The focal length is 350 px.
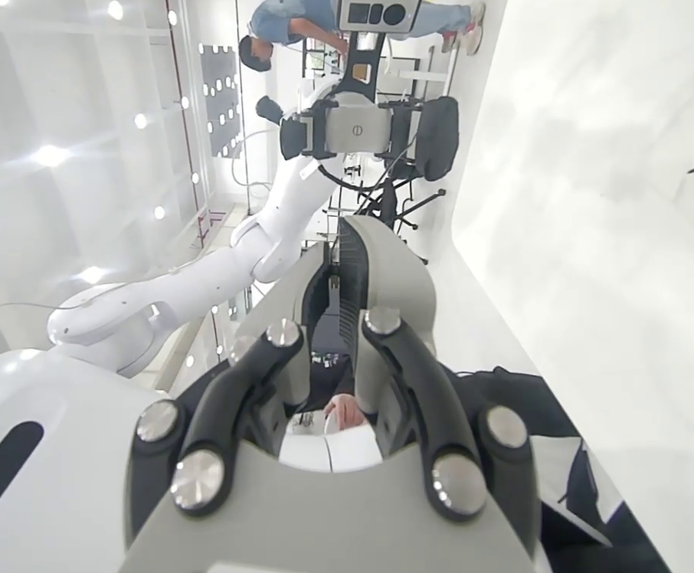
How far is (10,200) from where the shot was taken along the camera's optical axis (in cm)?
350.4

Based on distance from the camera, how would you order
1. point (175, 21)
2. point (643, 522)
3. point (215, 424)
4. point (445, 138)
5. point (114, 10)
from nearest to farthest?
point (215, 424)
point (445, 138)
point (643, 522)
point (114, 10)
point (175, 21)

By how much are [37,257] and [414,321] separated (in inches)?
210.21

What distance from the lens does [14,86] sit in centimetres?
327.2

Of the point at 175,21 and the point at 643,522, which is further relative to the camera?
the point at 175,21

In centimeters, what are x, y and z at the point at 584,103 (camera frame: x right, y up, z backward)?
(22.4, 17.4, -31.0)

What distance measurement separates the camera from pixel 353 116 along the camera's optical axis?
0.908ft

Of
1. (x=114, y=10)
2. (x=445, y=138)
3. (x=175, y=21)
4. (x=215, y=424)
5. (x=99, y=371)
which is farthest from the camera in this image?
(x=175, y=21)

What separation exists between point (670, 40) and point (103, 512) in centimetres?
55.7

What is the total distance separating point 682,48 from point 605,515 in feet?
2.568

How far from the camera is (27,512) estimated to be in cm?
26.9

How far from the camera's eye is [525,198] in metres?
0.399

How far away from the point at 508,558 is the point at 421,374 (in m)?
0.030

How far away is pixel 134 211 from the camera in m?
4.969

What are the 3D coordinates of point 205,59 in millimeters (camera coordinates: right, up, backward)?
(-2532, 4064, -5435)

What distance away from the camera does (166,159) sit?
5.326m

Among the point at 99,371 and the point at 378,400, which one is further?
the point at 99,371

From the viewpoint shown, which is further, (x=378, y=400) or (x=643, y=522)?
(x=643, y=522)

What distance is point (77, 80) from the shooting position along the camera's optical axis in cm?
381.6

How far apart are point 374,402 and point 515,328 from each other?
0.372 meters

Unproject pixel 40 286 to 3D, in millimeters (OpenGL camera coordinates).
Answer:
(-3734, 19, -4012)

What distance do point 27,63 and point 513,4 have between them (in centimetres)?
520.5

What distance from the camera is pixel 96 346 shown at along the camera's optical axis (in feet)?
1.515
